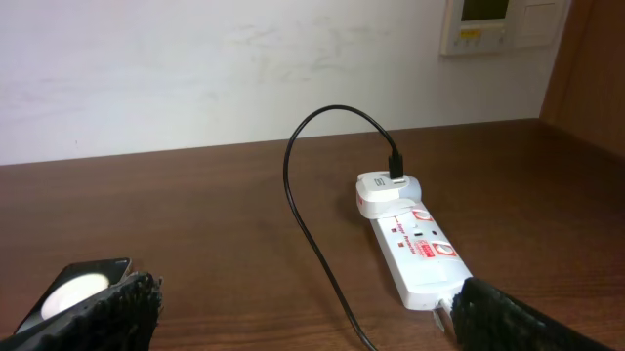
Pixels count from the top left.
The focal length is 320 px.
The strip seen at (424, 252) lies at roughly 30.5 cm from the camera.
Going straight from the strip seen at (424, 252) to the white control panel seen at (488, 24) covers 48.0 cm.
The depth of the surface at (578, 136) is 58.2 cm.
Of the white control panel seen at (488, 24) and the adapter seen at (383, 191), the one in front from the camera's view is the adapter.
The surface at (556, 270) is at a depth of 31.3 cm.
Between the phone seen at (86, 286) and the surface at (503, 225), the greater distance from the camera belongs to the surface at (503, 225).
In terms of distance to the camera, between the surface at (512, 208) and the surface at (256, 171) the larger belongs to the surface at (256, 171).
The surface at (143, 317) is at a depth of 8.7 cm.
